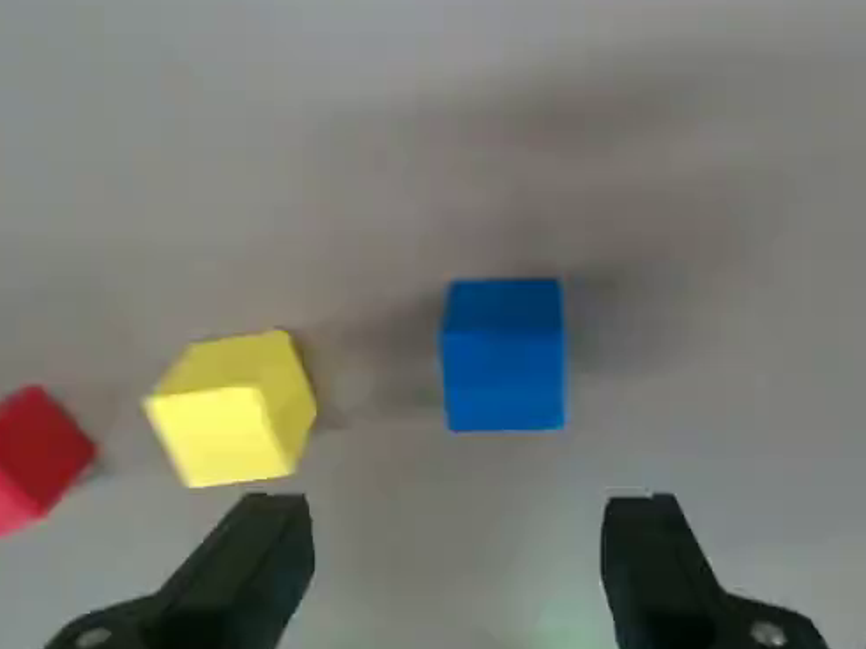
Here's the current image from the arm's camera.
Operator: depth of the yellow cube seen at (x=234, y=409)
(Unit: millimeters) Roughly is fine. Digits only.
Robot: 285
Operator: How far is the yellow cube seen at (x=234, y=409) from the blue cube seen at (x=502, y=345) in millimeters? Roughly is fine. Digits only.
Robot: 117
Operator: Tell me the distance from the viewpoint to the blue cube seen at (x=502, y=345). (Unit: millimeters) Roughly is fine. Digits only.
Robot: 270
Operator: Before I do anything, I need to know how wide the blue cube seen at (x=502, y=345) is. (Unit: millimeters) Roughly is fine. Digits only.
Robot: 49
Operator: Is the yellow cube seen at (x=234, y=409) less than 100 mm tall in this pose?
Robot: yep
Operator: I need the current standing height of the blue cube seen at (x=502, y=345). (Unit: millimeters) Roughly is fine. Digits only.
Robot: 51
